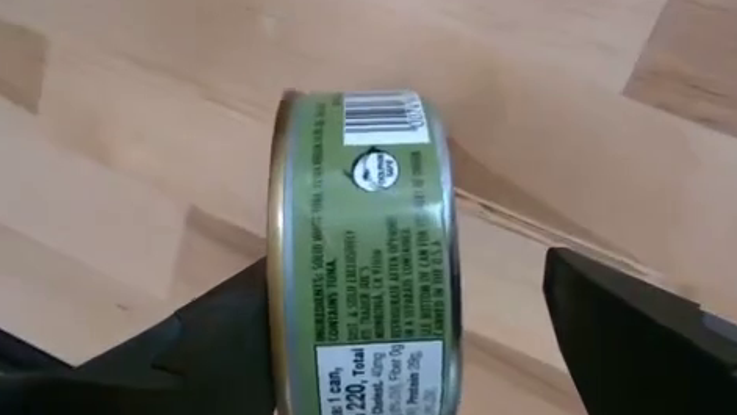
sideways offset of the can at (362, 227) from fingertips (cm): left 1.3
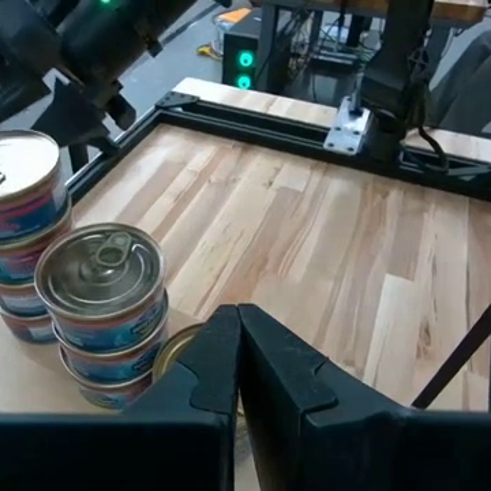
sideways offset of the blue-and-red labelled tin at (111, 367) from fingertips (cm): left 7.3
